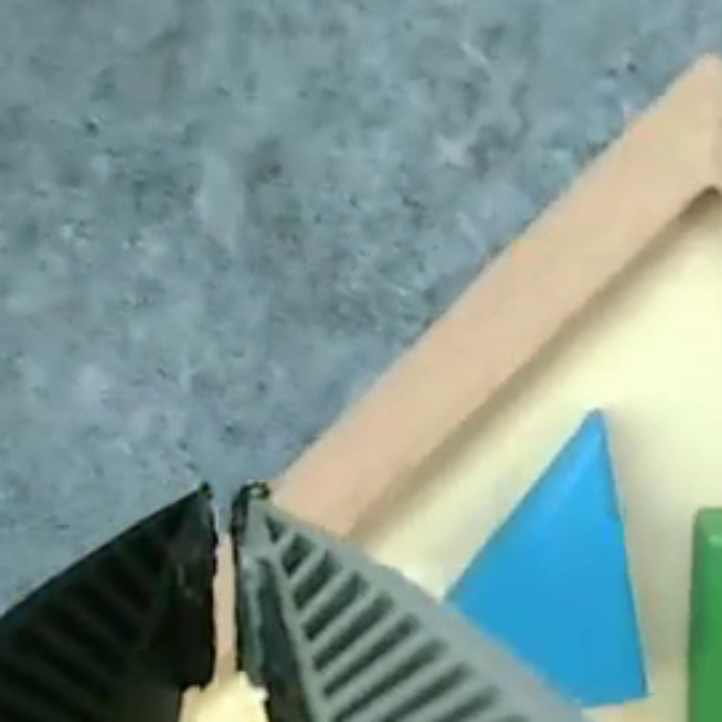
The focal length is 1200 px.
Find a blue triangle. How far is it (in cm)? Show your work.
Location: (563, 563)
Endpoints: (456, 579), (625, 554)
Apparent size = √((625 − 456)² + (579 − 554)²) = 171 px
Physical size ≈ 2.0 cm
Distance from the camera = focal length × physical size / apparent size = 1200 × 2.0 / 171 = 14.0 cm
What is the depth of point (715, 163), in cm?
12.8
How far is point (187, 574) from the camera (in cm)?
11.8
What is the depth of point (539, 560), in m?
0.140
